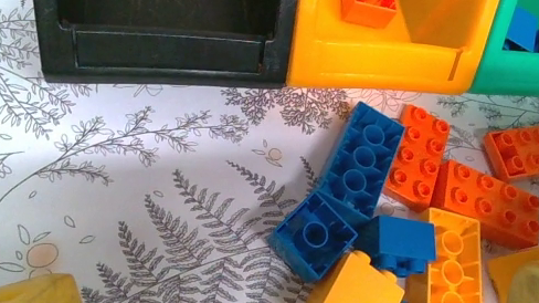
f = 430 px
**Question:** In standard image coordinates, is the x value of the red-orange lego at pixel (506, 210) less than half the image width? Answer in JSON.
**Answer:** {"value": "no"}

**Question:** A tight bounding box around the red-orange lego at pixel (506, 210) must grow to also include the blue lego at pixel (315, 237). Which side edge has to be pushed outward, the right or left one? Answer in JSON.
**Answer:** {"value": "left"}

